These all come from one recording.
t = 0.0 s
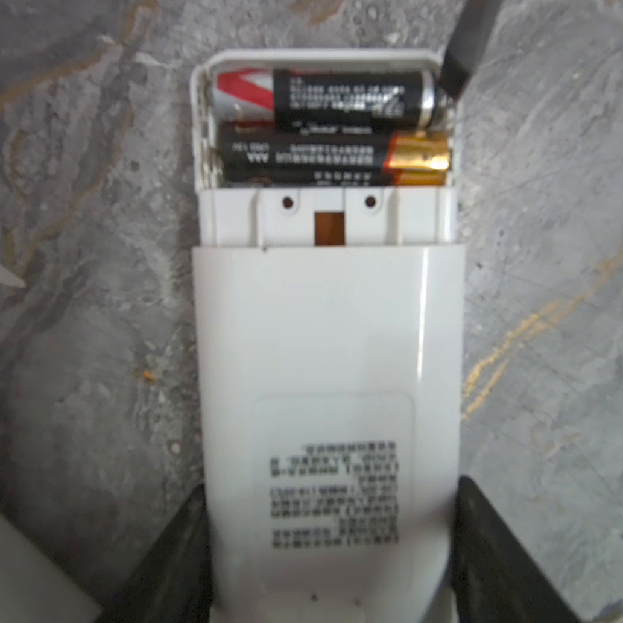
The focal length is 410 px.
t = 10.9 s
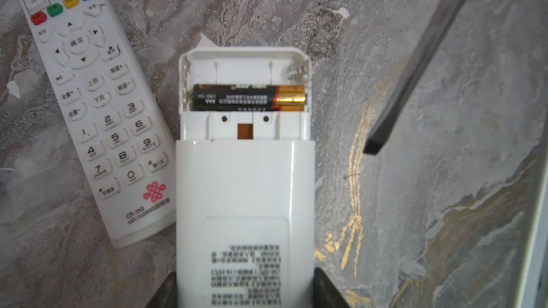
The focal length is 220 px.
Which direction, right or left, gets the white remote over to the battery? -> right
